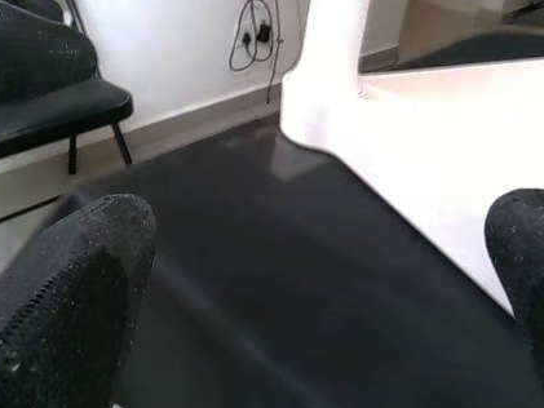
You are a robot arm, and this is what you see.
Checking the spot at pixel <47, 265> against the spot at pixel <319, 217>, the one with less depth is the spot at pixel <47, 265>.
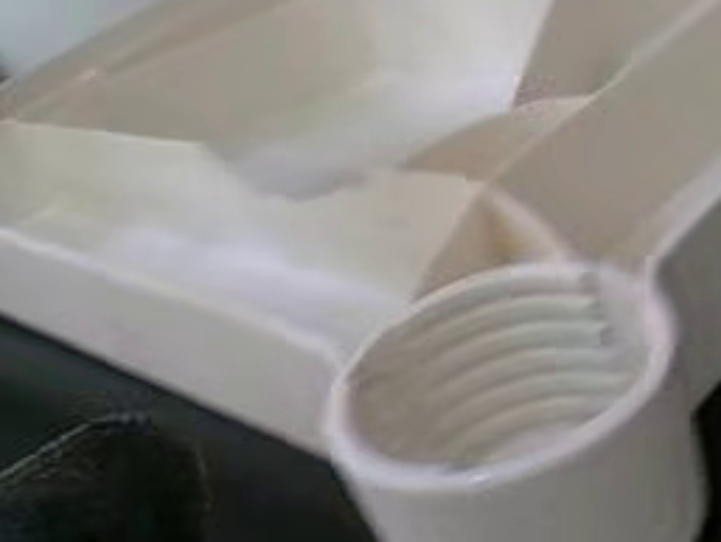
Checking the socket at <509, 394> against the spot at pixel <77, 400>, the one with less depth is the socket at <509, 394>.
